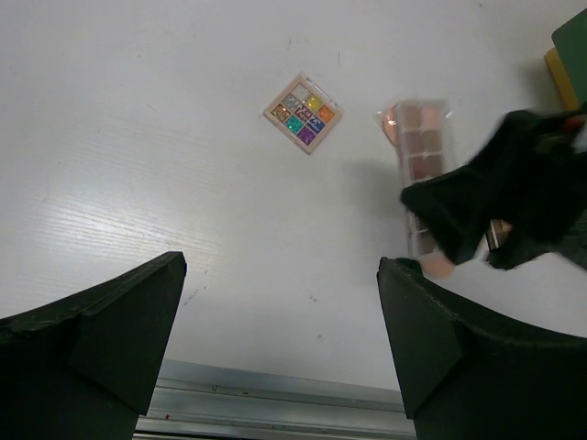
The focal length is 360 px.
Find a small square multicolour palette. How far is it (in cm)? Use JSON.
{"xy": [304, 114], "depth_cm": 42.0}
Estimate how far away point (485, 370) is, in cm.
6.8
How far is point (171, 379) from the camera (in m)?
0.348
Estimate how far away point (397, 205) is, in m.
0.437
